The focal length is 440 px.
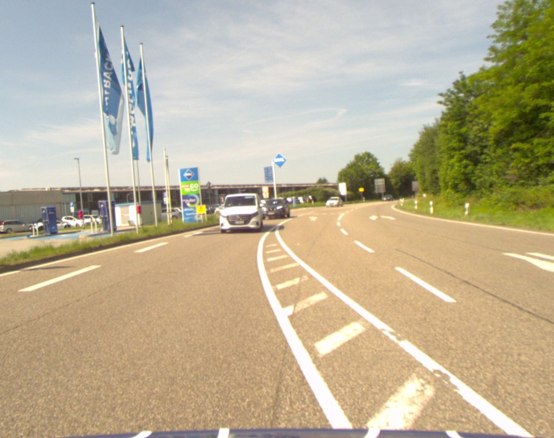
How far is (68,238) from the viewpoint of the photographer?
29.6 meters

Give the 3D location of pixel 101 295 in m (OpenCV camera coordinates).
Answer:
(-3.25, 1.40, 7.78)

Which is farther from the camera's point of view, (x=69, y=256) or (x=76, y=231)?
(x=76, y=231)

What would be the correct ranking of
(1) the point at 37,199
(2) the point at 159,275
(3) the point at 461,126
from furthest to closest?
(1) the point at 37,199 > (3) the point at 461,126 > (2) the point at 159,275

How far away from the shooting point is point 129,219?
36.2 metres

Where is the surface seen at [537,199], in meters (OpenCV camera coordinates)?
(13.17, -1.02, 24.86)

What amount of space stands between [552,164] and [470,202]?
8.25 meters

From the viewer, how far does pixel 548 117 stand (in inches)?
898

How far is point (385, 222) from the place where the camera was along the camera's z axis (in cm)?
2775

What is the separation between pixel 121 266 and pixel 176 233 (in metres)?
10.2

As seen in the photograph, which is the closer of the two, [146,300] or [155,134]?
[146,300]

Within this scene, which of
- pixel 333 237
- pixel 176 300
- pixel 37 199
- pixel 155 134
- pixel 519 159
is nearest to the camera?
pixel 176 300

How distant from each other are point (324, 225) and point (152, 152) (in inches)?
423

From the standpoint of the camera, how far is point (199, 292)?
8.07 meters

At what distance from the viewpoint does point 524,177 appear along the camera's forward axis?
27.2 m

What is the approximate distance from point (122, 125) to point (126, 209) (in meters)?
18.2

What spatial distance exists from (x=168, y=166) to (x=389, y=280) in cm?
1901

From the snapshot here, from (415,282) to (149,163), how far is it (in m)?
18.3

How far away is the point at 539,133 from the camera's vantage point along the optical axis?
88.8ft

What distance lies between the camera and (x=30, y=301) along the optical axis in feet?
24.2

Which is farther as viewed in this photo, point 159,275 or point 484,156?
point 484,156

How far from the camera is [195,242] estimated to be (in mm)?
17447

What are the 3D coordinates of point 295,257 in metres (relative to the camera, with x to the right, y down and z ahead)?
(0.39, 1.07, 12.69)
